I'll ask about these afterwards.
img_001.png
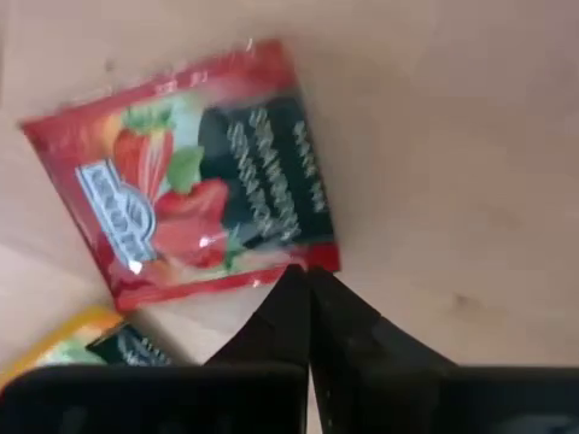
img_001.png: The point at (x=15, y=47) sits 10 centimeters from the camera.
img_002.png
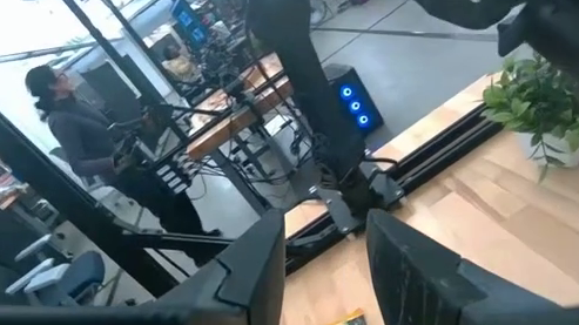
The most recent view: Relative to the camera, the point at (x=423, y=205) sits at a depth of 61 centimeters.
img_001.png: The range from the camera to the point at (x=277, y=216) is 11 centimeters.
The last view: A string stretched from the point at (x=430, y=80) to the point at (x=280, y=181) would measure 140 centimeters.
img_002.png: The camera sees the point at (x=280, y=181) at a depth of 294 centimeters.
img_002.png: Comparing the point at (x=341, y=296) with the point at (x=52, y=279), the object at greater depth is the point at (x=52, y=279).
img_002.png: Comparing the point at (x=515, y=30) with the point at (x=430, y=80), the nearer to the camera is the point at (x=515, y=30).
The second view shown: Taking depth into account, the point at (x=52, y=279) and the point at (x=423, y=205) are 182 centimeters apart.
